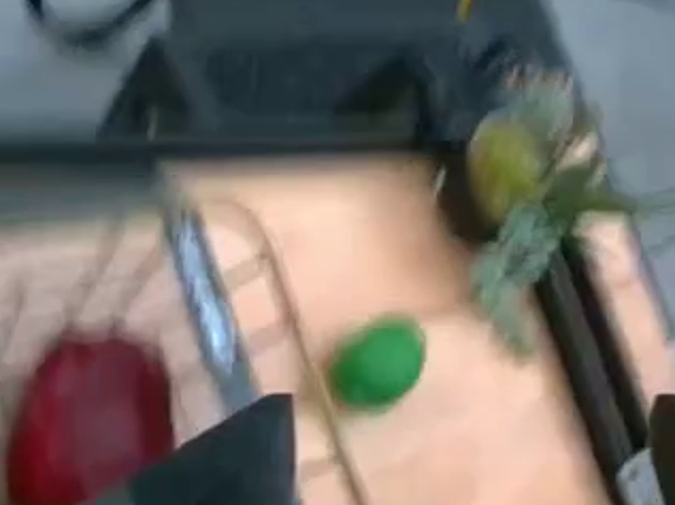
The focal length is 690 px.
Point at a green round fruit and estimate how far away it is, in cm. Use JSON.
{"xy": [382, 354], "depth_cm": 39.6}
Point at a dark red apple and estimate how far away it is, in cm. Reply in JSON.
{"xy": [92, 422], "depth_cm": 27.2}
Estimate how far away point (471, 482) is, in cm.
46.7
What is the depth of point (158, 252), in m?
0.375
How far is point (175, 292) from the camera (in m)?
0.375
